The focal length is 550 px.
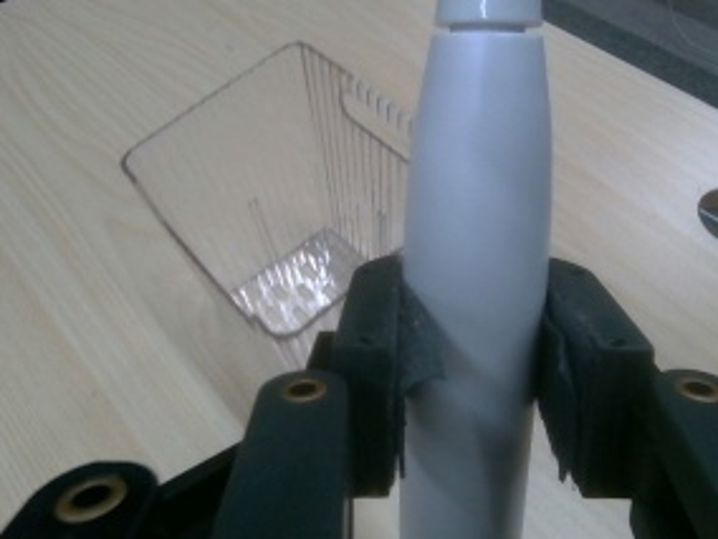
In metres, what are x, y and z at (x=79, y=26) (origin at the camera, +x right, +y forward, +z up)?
(-0.217, 0.451, 0.191)

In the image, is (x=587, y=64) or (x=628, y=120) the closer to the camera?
(x=628, y=120)

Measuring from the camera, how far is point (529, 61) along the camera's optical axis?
7.9cm

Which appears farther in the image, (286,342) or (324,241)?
(324,241)

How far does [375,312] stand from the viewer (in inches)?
3.22

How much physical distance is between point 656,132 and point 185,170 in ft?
0.981

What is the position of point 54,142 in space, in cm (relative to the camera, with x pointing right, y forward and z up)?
(-19.7, 37.8, 8.3)

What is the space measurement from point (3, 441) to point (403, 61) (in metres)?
0.332

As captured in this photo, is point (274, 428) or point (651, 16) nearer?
point (274, 428)

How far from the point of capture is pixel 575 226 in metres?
0.310

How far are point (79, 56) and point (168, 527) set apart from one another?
45.0 centimetres

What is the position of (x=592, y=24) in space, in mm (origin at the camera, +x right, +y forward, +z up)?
(758, 1694, 796)

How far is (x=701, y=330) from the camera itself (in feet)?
0.879

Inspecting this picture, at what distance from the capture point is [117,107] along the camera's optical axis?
39.4cm

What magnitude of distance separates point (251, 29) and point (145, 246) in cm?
21.0

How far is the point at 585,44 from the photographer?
0.406 metres

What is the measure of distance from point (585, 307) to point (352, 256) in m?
0.231

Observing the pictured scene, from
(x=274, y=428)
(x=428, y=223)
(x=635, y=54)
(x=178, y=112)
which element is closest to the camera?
(x=274, y=428)

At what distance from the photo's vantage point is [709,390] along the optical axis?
65 millimetres

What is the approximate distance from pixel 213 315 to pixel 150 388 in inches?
1.81

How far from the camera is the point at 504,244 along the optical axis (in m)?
0.082

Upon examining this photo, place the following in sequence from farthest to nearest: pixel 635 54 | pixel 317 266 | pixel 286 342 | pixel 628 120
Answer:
pixel 635 54 > pixel 628 120 > pixel 317 266 > pixel 286 342

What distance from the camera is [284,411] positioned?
66mm
